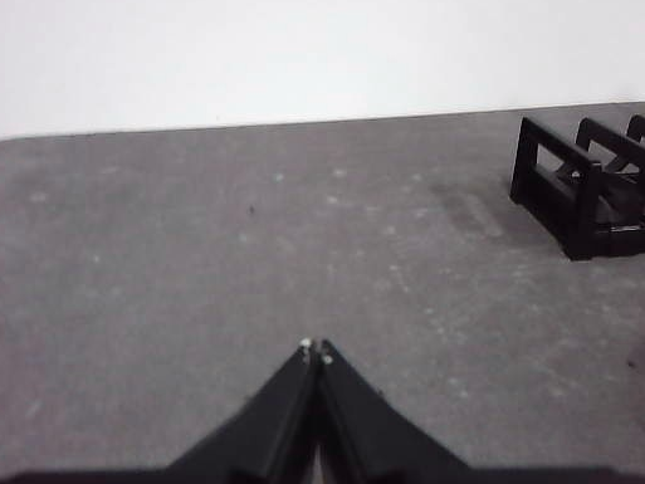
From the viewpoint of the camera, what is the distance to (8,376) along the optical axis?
13.16 inches

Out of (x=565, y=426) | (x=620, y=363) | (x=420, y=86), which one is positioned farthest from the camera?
(x=420, y=86)

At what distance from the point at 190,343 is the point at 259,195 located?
0.746 feet

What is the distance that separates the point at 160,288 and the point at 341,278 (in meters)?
0.132

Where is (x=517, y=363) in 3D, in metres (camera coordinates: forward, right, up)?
(0.337, 0.114, -0.072)

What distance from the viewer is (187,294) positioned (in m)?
0.405

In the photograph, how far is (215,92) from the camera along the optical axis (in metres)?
0.745

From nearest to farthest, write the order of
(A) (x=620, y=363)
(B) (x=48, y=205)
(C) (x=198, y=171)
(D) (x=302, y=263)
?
(A) (x=620, y=363), (D) (x=302, y=263), (B) (x=48, y=205), (C) (x=198, y=171)

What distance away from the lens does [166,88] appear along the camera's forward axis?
0.735 meters

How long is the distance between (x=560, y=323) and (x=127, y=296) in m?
0.294

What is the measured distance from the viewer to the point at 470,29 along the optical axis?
2.462 feet

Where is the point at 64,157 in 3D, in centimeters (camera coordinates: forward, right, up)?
(66.8, -30.1, 9.9)

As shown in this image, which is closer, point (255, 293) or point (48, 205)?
point (255, 293)

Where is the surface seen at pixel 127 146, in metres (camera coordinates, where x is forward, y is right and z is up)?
(0.700, -0.239, 0.117)

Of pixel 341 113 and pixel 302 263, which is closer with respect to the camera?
pixel 302 263

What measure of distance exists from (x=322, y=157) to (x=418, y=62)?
0.223 metres

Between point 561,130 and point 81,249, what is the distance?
1.884 feet

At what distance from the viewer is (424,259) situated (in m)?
0.444

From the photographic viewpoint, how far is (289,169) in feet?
2.021

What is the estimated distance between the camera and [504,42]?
0.764 m

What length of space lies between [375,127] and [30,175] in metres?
0.411

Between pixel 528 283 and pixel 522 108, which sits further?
pixel 522 108

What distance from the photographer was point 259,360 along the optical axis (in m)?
0.342
